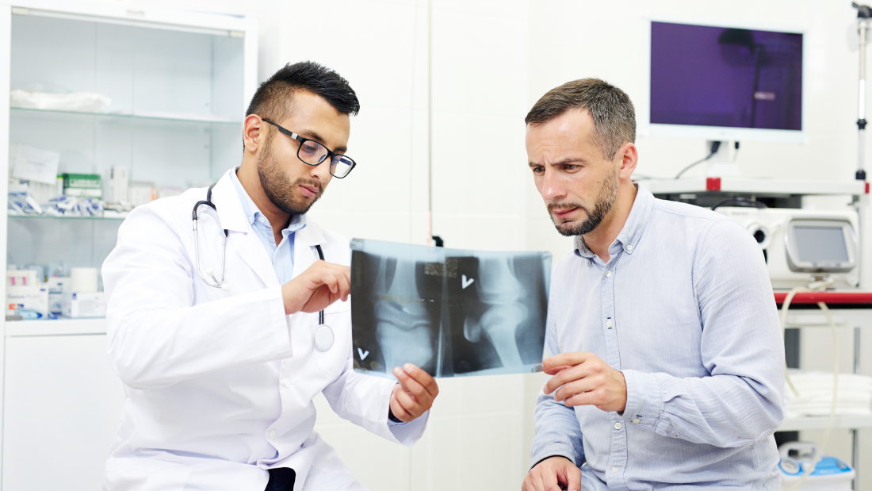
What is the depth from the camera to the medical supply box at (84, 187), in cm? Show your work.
Edge pixels: (63, 185), (101, 186)
True size across the view: about 13.5 cm
Size in pixels = sqrt((101 - 63)^2 + (186 - 185)^2) = 38 px
Focal length: about 660 px
Depth = focal length * true size / size in pixels = 660 * 13.5 / 38 = 234.5 cm
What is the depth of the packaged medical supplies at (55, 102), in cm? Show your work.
Edge pixels: (10, 97), (110, 103)
True size across the view: about 34.1 cm
Size in pixels = sqrt((110 - 10)^2 + (103 - 97)^2) = 100 px
Depth = focal length * true size / size in pixels = 660 * 34.1 / 100 = 225.1 cm
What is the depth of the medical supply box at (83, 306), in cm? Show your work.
Edge pixels: (61, 305), (105, 304)
True size across the view: about 14.8 cm
Size in pixels = sqrt((105 - 61)^2 + (305 - 304)^2) = 44 px
Depth = focal length * true size / size in pixels = 660 * 14.8 / 44 = 222.0 cm
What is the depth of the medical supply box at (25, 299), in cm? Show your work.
Edge pixels: (6, 301), (48, 301)
True size across the view: about 13.3 cm
Size in pixels = 48 - 6 = 42 px
Depth = focal length * true size / size in pixels = 660 * 13.3 / 42 = 209.0 cm
